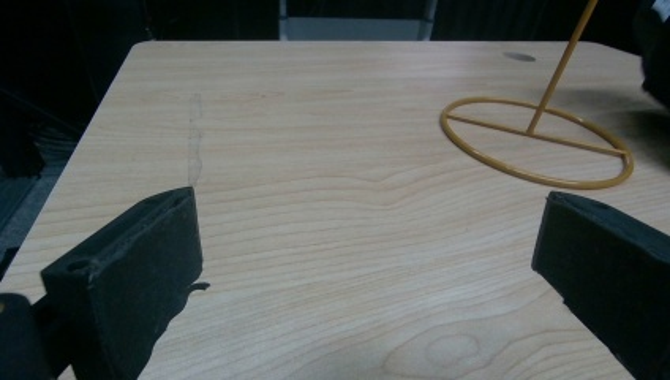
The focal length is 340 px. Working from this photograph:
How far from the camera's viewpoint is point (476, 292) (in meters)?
0.170

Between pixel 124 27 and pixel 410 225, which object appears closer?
pixel 410 225

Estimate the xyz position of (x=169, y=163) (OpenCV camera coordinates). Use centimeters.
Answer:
(-11.6, -1.9, 24.1)

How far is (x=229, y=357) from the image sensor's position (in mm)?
137

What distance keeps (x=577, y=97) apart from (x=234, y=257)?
435mm

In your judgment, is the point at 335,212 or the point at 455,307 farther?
the point at 335,212

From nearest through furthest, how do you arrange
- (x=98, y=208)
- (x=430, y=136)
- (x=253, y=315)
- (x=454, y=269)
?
(x=253, y=315) < (x=454, y=269) < (x=98, y=208) < (x=430, y=136)

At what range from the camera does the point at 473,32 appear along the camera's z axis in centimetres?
233.3

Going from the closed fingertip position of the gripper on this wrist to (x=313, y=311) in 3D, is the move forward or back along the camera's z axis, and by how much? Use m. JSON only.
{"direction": "forward", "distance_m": 0.042}

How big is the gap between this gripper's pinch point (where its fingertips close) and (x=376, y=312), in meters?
0.066

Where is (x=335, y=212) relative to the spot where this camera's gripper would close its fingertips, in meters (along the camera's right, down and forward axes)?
(-0.009, 0.006, 0.097)

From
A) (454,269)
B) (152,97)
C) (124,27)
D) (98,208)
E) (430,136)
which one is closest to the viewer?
(454,269)

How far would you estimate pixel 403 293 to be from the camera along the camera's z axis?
0.167 metres

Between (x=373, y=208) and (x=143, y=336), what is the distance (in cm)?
16.4

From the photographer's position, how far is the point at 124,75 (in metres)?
0.364

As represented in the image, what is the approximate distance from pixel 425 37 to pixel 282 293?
6.322 feet

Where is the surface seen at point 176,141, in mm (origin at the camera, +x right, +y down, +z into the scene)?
(-123, -38, 264)

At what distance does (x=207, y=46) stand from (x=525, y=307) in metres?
0.470

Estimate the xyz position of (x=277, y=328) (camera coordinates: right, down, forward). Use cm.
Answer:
(-2.5, 6.0, 14.8)

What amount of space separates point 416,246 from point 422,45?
1.507 feet

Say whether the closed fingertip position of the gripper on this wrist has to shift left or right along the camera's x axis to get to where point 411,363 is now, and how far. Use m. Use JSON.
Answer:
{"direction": "right", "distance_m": 0.022}

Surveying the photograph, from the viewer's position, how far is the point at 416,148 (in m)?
0.281

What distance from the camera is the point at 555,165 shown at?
27.2cm

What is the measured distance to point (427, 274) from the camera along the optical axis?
0.177 meters

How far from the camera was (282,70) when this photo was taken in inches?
15.97

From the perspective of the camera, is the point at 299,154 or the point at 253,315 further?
the point at 299,154

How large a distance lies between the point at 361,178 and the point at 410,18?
1.907m
